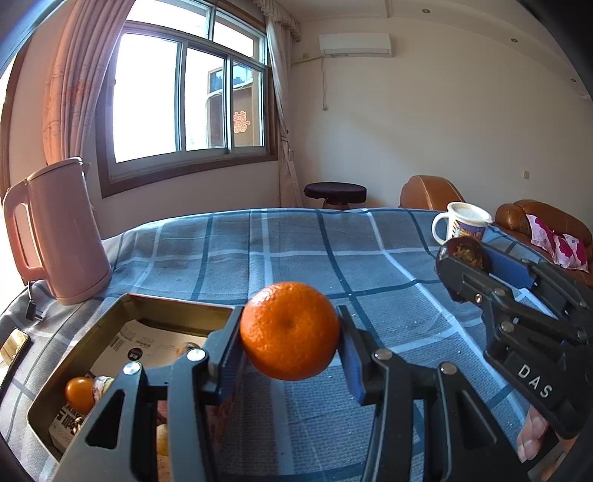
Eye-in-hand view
Could a parallel gripper set to 1 inch close around the orange mandarin?
Nope.

Which sits further from the lens, the metal tin or the blue checked table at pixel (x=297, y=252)?
The blue checked table lies farther out.

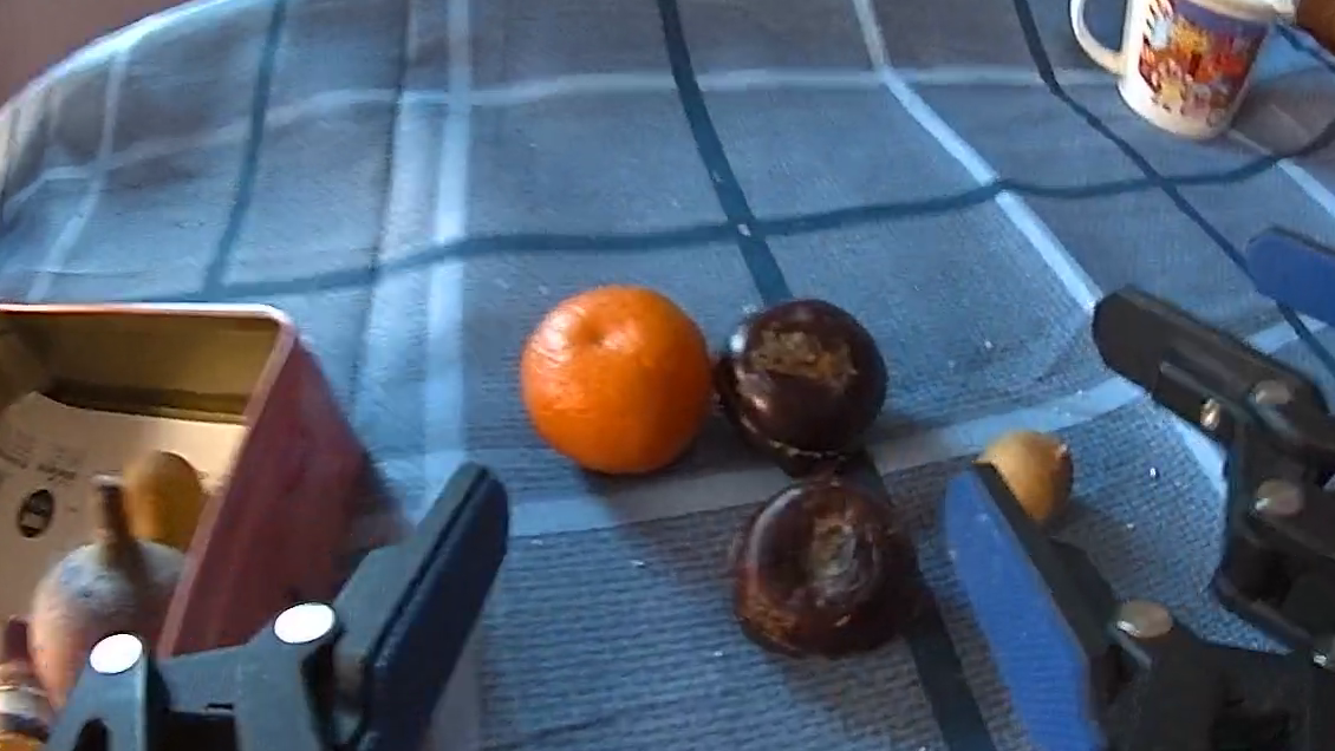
Could a parallel gripper set to 4 inches close around the dark round fruit at pixel (x=801, y=383)?
Yep.

Which sits further from the lens, the tin or the small tan fruit at pixel (x=1028, y=471)?
The small tan fruit lies farther out.

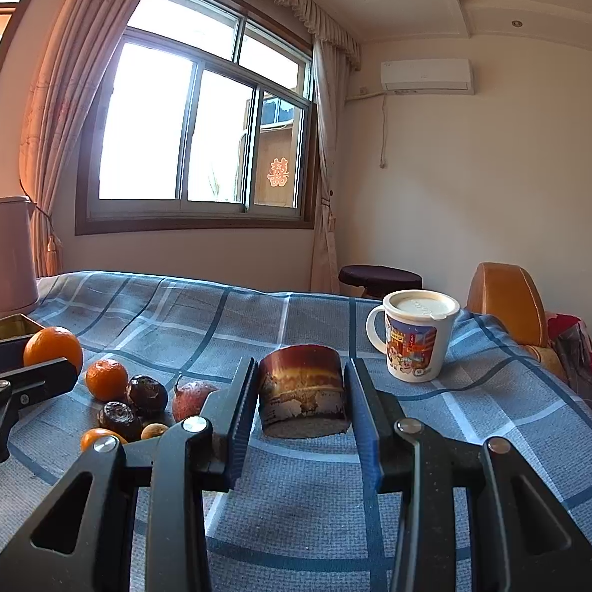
Could a parallel gripper set to 3 inches close around the brown cylindrical tin?
Yep.

Which sits further from the lens, the lidded picture mug or the reddish fruit?
The lidded picture mug lies farther out.

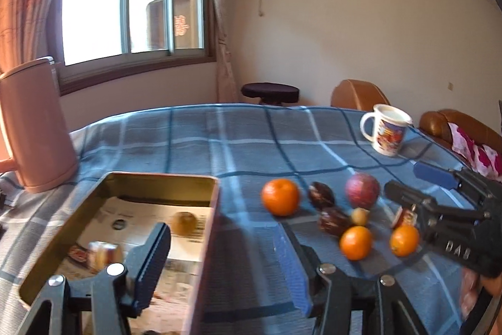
Could a parallel gripper set to 0.5 inches close around the small brown fruit?
Nope.

Which sits further from the lens, the small wrapped snack or the small brown fruit?
The small brown fruit lies farther out.

